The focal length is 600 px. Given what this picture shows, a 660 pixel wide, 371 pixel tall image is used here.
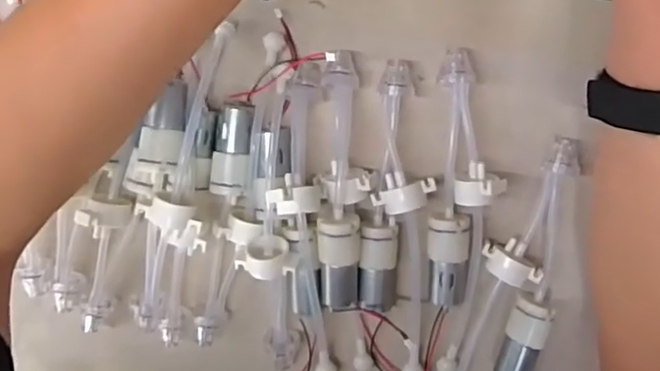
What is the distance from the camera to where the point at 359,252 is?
0.385m

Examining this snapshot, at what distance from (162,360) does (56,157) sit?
0.212 meters

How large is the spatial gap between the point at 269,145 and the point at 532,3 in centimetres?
18.7

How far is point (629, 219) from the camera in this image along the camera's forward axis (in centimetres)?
31.7

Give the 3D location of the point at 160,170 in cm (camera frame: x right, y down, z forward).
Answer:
(-10.2, -0.9, 36.7)

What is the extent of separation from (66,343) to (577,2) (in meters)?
0.416

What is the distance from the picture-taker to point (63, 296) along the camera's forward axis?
42.1 centimetres

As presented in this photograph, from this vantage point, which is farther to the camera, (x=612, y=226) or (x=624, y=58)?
(x=612, y=226)

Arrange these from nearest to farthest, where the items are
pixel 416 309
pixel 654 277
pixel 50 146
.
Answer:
pixel 50 146, pixel 654 277, pixel 416 309

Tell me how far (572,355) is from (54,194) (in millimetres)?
344

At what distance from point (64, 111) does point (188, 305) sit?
199 millimetres

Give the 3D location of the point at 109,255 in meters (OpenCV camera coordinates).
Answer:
(-0.149, 0.047, 0.411)

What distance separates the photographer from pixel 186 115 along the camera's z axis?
14.76 inches

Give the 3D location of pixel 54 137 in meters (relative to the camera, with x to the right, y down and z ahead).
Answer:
(-0.120, -0.021, 0.265)

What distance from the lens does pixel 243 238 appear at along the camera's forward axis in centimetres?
38.9

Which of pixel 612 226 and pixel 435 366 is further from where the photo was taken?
pixel 435 366

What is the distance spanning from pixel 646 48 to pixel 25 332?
1.430 feet

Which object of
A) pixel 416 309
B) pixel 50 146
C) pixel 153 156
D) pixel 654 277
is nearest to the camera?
pixel 50 146

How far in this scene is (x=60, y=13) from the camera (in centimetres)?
25.8

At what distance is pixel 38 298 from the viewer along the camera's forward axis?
0.429 m

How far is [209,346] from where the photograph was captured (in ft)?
1.386

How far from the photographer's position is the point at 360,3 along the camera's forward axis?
38.6 centimetres

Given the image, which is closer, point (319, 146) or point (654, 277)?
point (654, 277)
